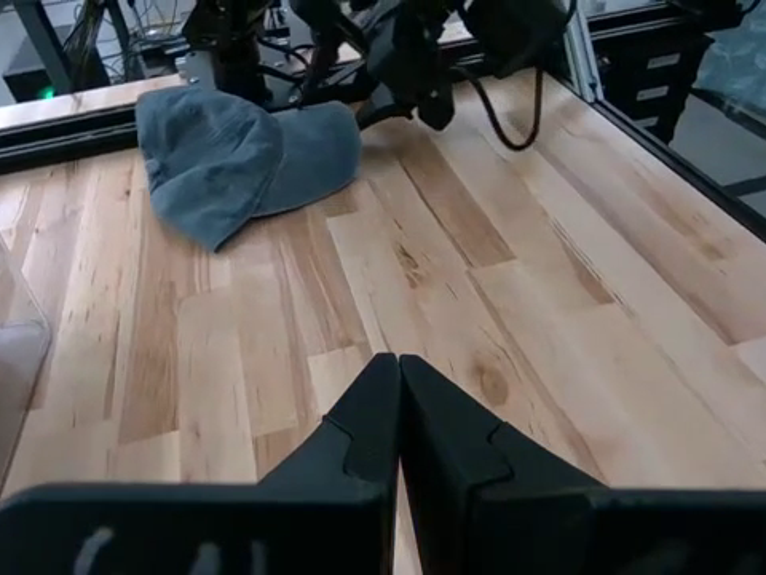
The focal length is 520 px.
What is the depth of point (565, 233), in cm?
42.6
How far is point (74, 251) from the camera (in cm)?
46.6
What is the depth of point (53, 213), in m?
0.51
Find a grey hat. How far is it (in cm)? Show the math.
Pixel: (246, 162)
Opposite edges: (147, 169), (356, 169)
Apparent span = 356 - 147 = 209 px
True span: about 19.9 cm
Distance = focal length * true span / apparent span = 520 * 19.9 / 209 = 49.5 cm
